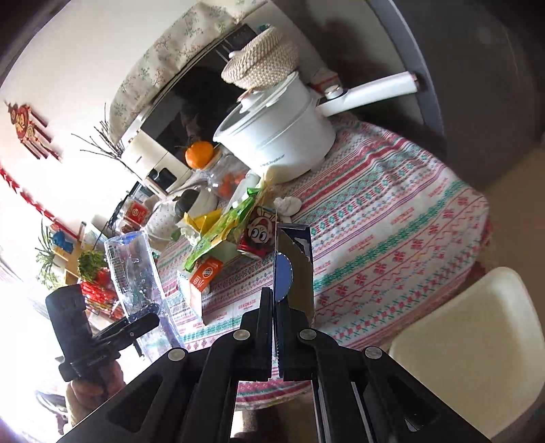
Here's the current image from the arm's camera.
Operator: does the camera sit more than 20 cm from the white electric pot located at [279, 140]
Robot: yes
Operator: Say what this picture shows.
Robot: A black gripper reaches toward a table with a striped cloth, where a white pot with a handle sits near colorful packages and other household items.
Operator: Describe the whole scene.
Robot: The view is tilted, showing a table covered with a striped cloth and crowded at one end with a white lidded pot, an orange round object and colorful packages. Black gripper fingers extend up from the bottom, and a second black gripper is at the left beside a clear, bottle-like object. A pale seat-like surface is at the lower right, and decorations hang on the white wall at the left.
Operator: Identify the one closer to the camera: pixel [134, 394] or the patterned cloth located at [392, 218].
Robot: pixel [134, 394]
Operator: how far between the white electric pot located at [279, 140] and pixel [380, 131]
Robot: 21.2 cm
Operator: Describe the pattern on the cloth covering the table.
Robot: Multicolored woven stripes
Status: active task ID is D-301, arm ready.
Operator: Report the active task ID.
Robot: D-301
